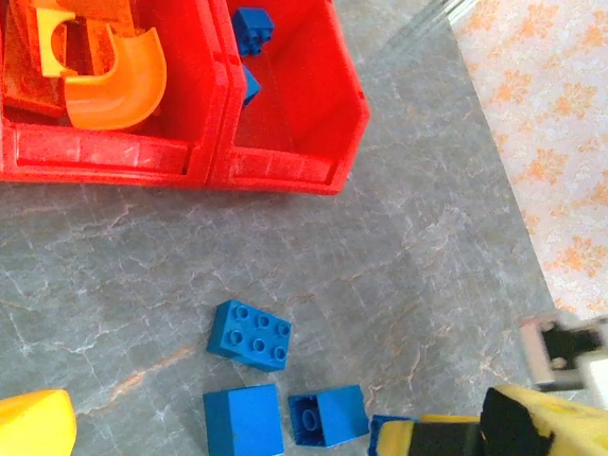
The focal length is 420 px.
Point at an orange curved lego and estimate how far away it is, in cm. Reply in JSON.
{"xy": [116, 100], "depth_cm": 24.2}
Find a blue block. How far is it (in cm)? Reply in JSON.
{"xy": [245, 439], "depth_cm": 22.3}
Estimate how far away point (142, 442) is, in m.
0.224
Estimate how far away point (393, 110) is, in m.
0.484
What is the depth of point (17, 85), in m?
0.233
